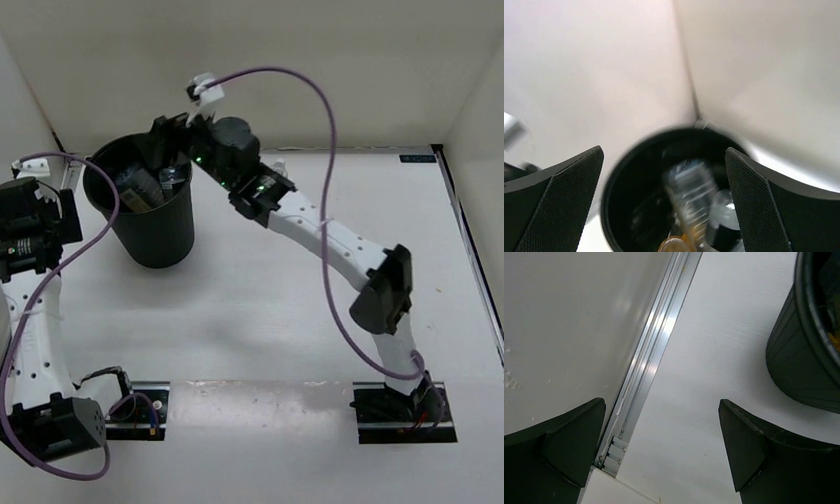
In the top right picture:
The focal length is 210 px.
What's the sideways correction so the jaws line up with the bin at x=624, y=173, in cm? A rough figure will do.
8 cm to the left

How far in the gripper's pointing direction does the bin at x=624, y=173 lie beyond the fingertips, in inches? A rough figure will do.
4 in

